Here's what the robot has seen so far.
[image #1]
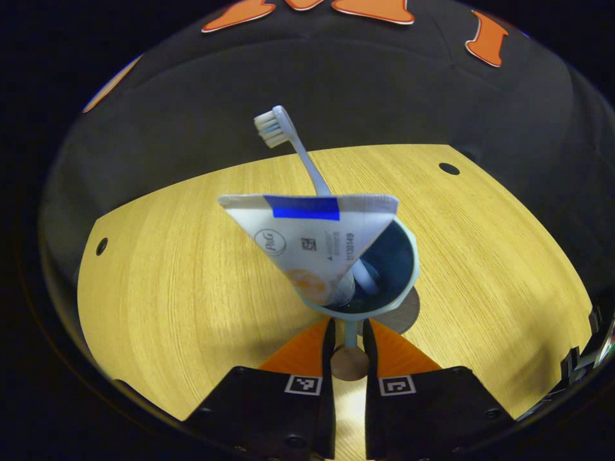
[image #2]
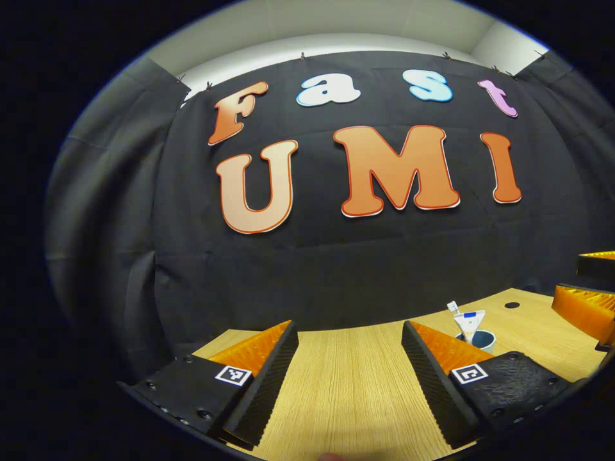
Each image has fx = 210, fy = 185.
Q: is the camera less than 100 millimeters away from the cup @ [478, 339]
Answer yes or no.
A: no
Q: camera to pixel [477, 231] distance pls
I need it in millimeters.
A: about 511 millimeters
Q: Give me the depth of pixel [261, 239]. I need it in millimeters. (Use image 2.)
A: about 653 millimeters
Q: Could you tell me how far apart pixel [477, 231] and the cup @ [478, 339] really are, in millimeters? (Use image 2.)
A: about 459 millimeters
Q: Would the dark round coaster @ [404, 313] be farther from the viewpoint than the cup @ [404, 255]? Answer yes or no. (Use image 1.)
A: yes
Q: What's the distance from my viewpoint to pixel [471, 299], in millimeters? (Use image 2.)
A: about 507 millimeters
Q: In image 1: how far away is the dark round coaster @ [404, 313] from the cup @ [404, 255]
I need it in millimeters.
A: about 102 millimeters
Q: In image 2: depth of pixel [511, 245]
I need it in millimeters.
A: about 476 millimeters
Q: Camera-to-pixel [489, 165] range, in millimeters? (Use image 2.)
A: about 495 millimeters
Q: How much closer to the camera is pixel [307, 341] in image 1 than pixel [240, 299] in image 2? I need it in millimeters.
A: 560 millimeters
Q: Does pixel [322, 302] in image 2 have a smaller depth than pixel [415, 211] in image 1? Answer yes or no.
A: no
